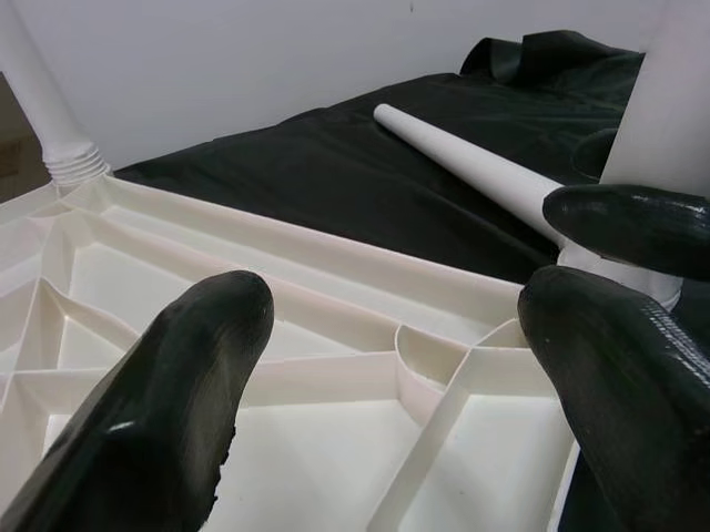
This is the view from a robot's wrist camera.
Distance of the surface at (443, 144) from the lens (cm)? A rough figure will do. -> The surface at (443, 144) sits 44 cm from the camera.
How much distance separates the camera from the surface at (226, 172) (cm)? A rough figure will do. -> From the lens, the surface at (226, 172) is about 51 cm away.
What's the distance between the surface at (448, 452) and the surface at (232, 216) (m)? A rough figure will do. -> The vector from the surface at (448, 452) to the surface at (232, 216) has a length of 0.23 m.
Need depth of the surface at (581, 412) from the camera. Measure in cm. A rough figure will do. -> The surface at (581, 412) sits 8 cm from the camera.
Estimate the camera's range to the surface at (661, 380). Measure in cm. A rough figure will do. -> The distance between the lens and the surface at (661, 380) is 6 cm.
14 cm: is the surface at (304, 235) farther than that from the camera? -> yes
